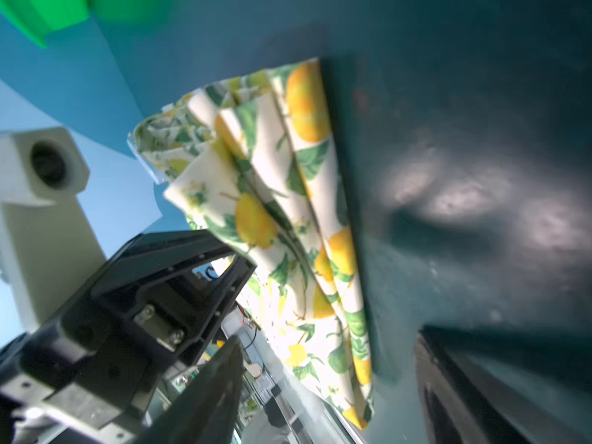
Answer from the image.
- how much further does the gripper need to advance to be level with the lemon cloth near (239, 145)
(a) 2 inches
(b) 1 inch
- (b) 1 inch
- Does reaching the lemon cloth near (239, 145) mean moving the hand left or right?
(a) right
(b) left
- (b) left
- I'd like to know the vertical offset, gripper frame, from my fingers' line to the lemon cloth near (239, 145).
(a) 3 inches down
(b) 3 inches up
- (b) 3 inches up
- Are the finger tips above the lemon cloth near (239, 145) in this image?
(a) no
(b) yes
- (a) no
